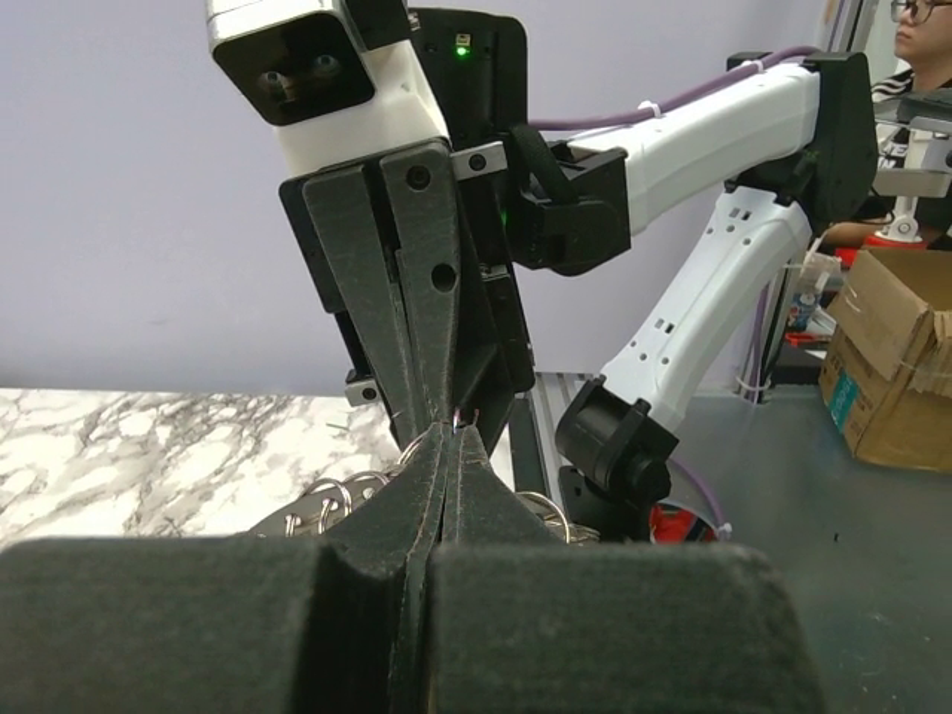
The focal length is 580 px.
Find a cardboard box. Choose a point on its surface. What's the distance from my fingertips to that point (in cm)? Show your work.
Where the fingertips would meet: pixel (454, 437), depth ≈ 14.9 cm
Cardboard box: pixel (887, 368), depth ≈ 59.4 cm
Forward = object depth − fingertip depth = 59.4 − 14.9 = 44.5 cm
Right of the fingertips ≈ 42.6 cm
Down from the fingertips ≈ -1.5 cm
Distance = √(forward² + right² + down²) = √(44.5² + 42.6² + (-1.5)²) = 61.6 cm
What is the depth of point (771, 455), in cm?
65.6
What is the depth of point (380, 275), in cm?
18.7
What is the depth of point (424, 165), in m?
0.182
